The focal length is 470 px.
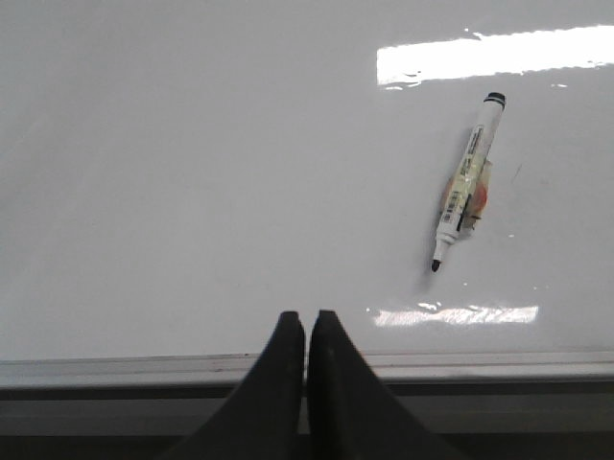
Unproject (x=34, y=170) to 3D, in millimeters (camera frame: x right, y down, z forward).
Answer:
(-216, -32, 377)

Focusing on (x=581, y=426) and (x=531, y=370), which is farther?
(x=581, y=426)

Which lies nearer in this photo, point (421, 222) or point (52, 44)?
point (421, 222)

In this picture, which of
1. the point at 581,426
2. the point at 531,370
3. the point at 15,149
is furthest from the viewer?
the point at 15,149

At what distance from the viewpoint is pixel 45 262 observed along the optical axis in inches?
13.88

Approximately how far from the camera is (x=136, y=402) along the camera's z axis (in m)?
0.33

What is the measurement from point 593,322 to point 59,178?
1.317 feet

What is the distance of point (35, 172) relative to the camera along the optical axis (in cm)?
37.6

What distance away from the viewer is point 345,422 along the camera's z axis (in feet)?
0.23

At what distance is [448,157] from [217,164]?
0.18 metres

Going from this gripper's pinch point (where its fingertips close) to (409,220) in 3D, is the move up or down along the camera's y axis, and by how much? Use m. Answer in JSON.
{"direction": "up", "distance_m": 0.026}

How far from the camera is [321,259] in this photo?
0.34m

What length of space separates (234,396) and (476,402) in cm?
29.4

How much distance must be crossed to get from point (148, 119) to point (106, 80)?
54 millimetres

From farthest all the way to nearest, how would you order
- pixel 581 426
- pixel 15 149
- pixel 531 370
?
pixel 15 149
pixel 581 426
pixel 531 370

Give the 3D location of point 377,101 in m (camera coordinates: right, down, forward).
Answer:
(0.056, -0.088, 0.378)

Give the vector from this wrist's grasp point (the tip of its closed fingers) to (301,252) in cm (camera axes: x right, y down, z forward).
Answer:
(-0.4, -0.3, 22.8)

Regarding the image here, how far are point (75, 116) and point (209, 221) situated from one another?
0.487ft

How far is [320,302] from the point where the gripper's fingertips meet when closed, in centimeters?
22.0

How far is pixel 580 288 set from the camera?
326 millimetres

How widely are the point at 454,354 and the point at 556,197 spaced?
0.445ft

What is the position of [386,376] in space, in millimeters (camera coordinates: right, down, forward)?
(52, 109, 314)

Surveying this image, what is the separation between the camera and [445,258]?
338 mm

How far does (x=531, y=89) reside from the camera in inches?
14.62

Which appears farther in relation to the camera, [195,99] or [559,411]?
[195,99]

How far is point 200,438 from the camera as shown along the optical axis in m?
0.07

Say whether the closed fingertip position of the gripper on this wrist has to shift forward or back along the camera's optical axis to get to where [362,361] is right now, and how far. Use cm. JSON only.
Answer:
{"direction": "back", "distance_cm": 2.9}
